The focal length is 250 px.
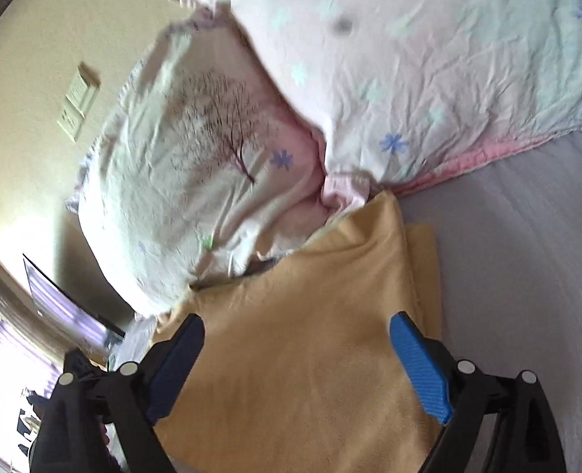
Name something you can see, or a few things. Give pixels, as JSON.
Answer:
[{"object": "wall switch", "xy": [77, 100]}]

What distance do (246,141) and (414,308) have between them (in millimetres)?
250

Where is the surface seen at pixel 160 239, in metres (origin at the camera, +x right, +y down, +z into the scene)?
(-0.195, 0.003, 0.344)

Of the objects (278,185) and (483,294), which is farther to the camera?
(278,185)

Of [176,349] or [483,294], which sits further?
[483,294]

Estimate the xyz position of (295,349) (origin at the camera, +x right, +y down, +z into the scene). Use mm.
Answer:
(4, 103, 216)

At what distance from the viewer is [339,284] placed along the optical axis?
0.237m

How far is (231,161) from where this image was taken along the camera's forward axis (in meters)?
0.296

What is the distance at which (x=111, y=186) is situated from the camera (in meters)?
0.318

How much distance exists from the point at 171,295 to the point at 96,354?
2.832 m

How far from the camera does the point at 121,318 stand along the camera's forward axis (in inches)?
34.53

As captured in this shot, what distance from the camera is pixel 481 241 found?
0.179 meters

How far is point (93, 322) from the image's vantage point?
81.6 centimetres

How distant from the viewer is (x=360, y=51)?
17.0 centimetres

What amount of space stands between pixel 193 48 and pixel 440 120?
0.290 meters

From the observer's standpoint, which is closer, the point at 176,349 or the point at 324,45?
the point at 176,349

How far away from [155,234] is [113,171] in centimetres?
12.2

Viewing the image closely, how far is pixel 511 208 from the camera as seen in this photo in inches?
6.77
